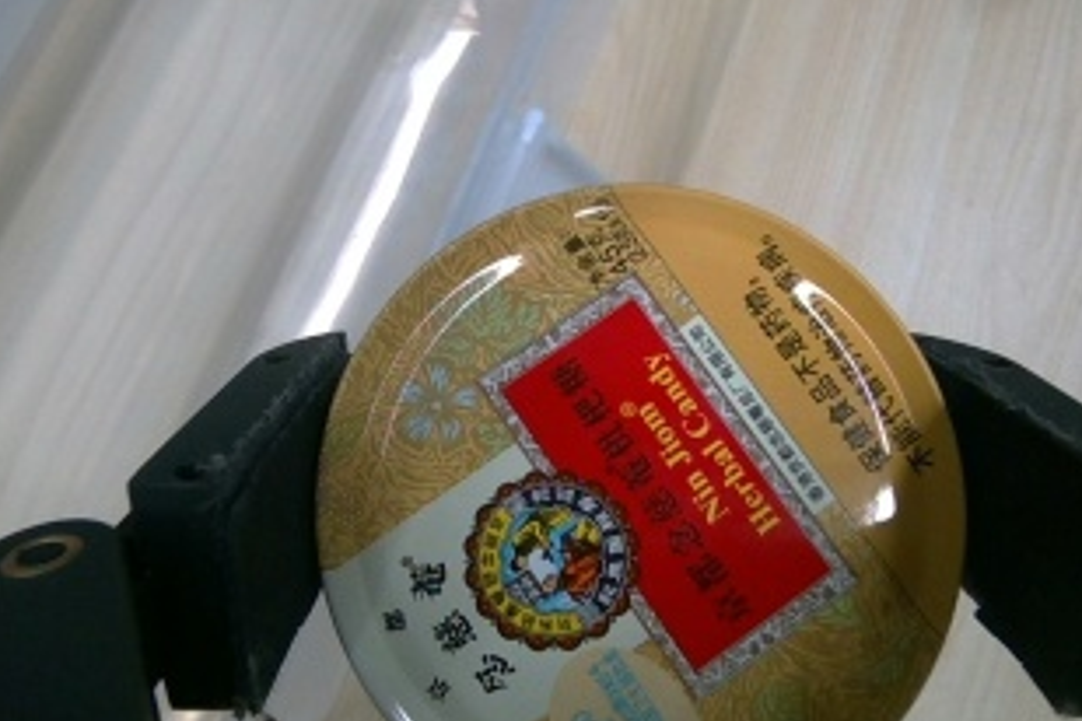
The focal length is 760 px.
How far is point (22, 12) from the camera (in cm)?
28.3
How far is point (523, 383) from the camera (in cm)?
7.9
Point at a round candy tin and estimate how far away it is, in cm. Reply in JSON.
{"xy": [642, 498], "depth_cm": 7.7}
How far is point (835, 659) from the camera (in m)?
0.075
